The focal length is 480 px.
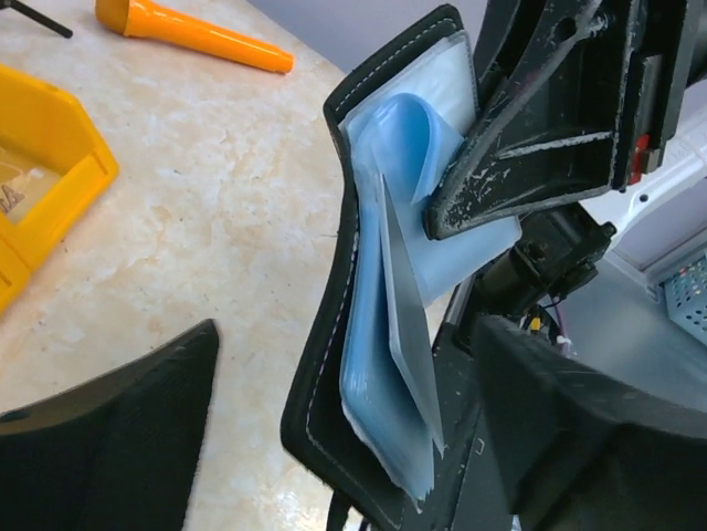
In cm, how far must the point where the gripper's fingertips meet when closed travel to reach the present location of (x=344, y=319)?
3.5

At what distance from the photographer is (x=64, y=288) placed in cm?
34.5

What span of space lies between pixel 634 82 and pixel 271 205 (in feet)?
1.223

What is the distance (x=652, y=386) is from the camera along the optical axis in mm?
602

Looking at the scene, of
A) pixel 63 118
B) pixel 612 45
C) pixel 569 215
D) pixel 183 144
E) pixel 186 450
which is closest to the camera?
pixel 186 450

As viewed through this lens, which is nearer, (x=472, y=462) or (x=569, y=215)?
(x=472, y=462)

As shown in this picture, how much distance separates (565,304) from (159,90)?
21.92 inches

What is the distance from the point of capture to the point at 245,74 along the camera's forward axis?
609 mm

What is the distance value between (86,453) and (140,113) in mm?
485

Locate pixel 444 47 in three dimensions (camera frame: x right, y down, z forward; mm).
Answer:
(29, -70, 153)

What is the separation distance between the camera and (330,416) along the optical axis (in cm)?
10.7

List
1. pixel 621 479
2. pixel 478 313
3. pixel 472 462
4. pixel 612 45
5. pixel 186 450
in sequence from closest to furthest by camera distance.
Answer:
pixel 621 479
pixel 186 450
pixel 612 45
pixel 472 462
pixel 478 313

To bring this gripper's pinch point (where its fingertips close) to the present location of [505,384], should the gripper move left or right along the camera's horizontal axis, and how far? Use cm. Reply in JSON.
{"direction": "right", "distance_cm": 3.9}

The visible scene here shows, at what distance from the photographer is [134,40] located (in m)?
0.549

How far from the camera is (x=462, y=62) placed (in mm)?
159

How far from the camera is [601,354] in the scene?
595 millimetres

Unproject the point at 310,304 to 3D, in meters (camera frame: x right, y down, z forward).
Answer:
(-0.039, 0.036, 0.441)

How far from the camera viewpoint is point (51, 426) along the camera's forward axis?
0.066 meters

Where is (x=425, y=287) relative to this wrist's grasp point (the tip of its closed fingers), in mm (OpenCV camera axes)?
(28, -11, 40)

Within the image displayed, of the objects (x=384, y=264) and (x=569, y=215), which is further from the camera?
(x=569, y=215)

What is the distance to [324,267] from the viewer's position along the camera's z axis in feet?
1.559

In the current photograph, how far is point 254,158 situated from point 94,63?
19.1 centimetres

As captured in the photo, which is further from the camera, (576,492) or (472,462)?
(472,462)

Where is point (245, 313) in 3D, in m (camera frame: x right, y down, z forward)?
(-0.091, 0.041, 0.404)

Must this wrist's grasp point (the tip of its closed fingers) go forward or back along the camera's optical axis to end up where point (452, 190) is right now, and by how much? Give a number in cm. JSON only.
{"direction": "forward", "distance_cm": 2.0}

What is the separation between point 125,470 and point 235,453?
26.8cm

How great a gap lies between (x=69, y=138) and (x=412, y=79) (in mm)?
325
